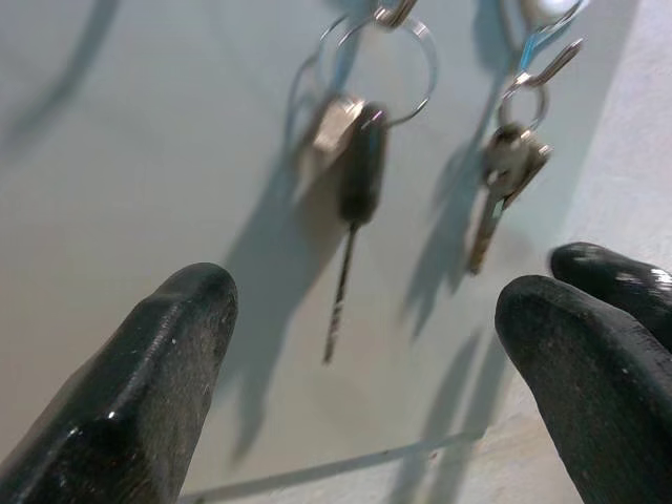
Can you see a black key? Yes.
